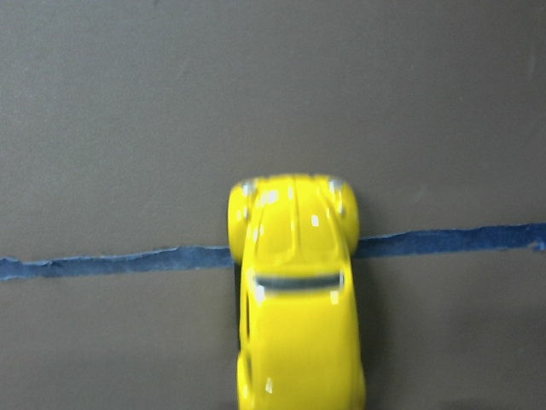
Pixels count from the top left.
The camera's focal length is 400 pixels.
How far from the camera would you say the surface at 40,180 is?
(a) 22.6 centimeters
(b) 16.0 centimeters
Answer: b
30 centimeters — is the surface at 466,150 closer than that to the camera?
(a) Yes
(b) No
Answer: a
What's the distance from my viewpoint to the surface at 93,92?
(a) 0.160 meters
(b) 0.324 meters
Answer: a
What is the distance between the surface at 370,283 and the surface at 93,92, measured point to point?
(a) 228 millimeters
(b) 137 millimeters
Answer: b
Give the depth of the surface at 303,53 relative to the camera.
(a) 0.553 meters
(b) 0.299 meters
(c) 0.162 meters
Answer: c
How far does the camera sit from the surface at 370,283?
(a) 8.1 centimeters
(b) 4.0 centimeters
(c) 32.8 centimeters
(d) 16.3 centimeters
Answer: d
